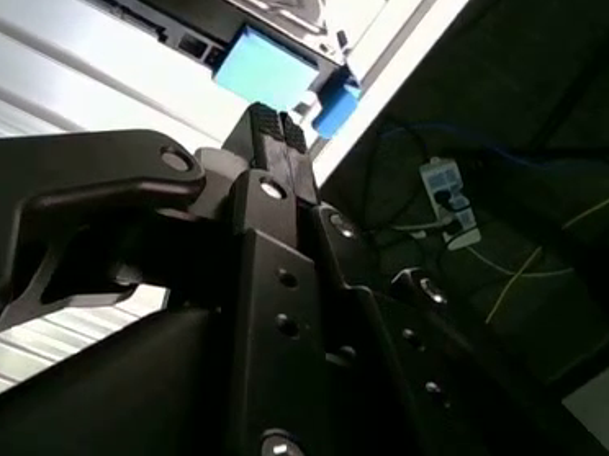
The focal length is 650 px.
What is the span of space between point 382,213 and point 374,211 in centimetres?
1.9

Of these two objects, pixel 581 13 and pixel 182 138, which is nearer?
pixel 182 138

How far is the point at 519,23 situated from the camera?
1219 millimetres

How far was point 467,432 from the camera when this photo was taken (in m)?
0.09

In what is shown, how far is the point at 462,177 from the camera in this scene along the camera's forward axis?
140.6 centimetres

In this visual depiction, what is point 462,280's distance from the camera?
158.3 cm

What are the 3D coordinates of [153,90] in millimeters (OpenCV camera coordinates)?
(-87, -79, 362)

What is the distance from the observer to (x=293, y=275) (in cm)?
9.8

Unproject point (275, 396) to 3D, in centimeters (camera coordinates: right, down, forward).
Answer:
(-0.3, 1.9, 7.3)

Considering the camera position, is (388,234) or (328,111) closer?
(328,111)

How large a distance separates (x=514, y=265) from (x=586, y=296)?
0.736ft

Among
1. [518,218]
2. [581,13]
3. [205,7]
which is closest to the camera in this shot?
[205,7]

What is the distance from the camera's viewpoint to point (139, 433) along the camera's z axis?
6.9 centimetres

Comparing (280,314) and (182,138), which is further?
(182,138)

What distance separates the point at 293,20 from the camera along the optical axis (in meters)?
0.20

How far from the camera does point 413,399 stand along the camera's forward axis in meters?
0.09

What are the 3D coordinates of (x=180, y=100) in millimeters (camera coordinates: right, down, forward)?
(-72, -74, 367)

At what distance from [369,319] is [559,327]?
1738mm

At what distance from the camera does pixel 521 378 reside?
115 mm

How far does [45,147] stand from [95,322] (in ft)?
1.31

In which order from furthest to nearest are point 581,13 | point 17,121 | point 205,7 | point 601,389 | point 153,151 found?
point 601,389 → point 581,13 → point 17,121 → point 205,7 → point 153,151

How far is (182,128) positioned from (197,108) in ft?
0.05

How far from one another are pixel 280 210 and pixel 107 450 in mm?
64
